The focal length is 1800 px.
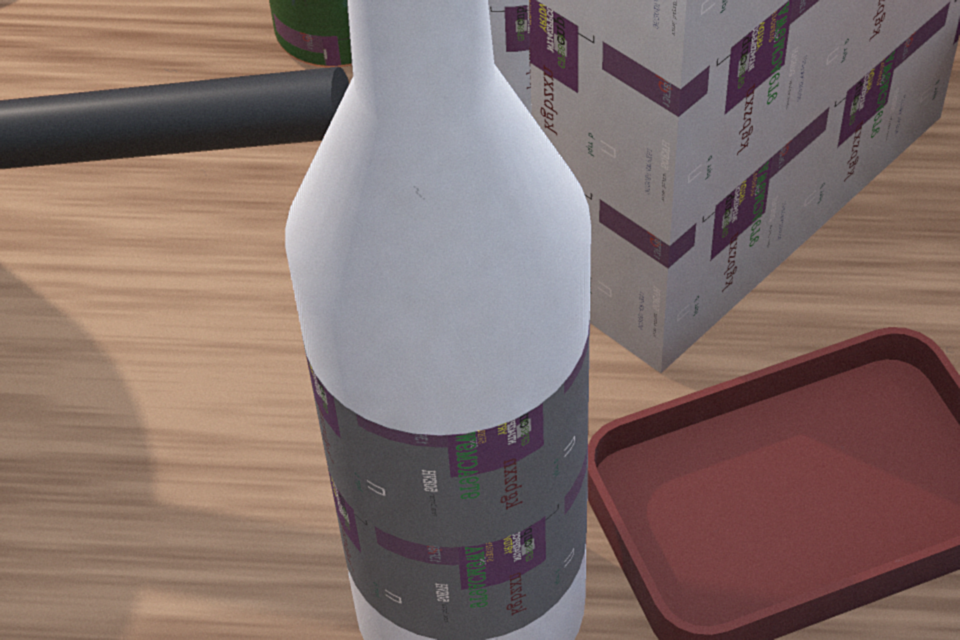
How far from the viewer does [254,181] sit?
711 millimetres

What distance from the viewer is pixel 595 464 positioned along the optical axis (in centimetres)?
61.3

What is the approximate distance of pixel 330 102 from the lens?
53.5 centimetres

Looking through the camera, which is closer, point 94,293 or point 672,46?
point 672,46

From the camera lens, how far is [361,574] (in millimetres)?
535

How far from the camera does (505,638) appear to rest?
0.541 meters

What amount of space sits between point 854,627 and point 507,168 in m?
0.246

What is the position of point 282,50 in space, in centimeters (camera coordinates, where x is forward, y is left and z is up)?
(75.6, 8.3, 11.3)

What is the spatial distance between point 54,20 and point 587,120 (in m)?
0.299

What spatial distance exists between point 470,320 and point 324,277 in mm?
37

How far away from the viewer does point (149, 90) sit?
21.78 inches

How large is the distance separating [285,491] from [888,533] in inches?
8.06

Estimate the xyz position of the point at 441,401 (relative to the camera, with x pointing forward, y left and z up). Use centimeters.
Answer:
(44.0, 0.9, -2.0)

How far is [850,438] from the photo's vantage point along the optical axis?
2.040 feet

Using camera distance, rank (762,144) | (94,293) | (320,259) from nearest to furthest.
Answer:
(320,259) → (762,144) → (94,293)

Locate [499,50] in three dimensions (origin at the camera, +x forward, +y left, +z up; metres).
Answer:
(0.630, -0.007, 0.095)

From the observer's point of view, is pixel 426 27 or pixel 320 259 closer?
pixel 426 27

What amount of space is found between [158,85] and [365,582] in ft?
0.543

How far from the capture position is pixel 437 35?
37.6 centimetres

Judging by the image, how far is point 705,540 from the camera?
1.965 ft

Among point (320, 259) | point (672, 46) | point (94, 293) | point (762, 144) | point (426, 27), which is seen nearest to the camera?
point (426, 27)

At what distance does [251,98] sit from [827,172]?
0.228 meters
